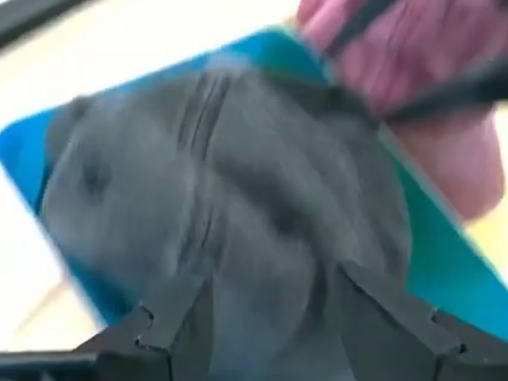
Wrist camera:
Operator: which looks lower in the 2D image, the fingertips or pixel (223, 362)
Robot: Pixel (223, 362).
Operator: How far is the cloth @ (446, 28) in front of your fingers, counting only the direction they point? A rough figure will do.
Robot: 138 millimetres.
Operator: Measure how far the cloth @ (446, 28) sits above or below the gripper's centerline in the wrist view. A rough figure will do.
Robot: 75 millimetres up.
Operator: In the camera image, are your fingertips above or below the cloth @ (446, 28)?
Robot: Below.
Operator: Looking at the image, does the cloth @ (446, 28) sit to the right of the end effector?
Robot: Yes.
